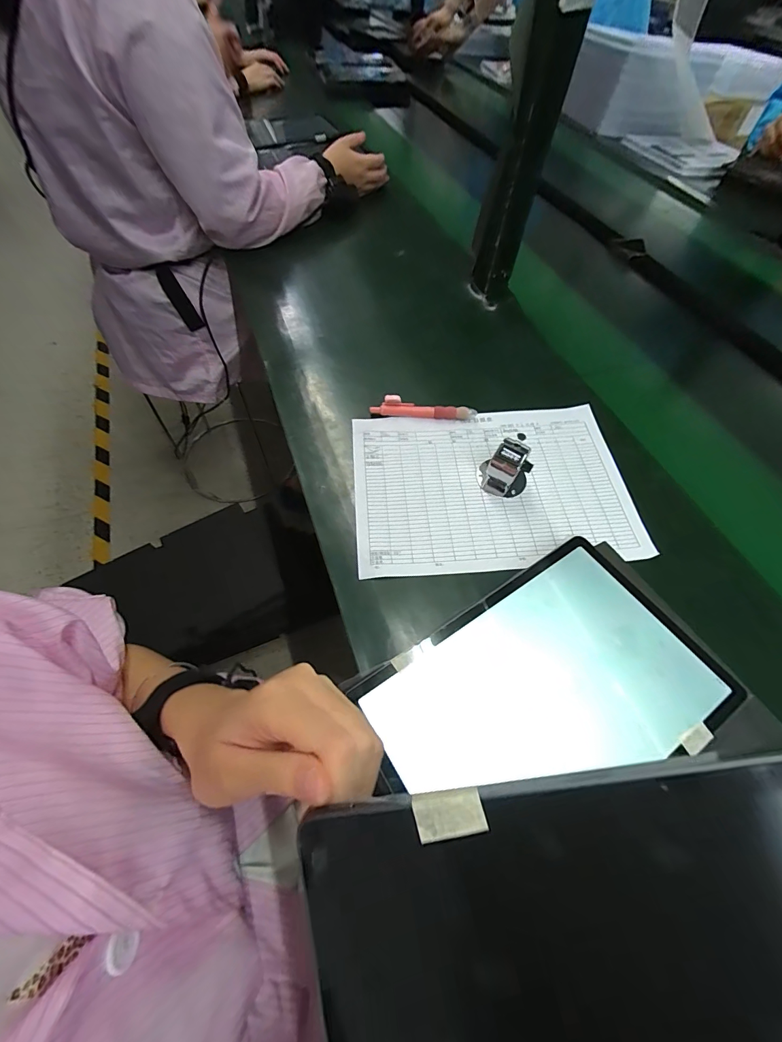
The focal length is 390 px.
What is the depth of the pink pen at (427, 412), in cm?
47.4
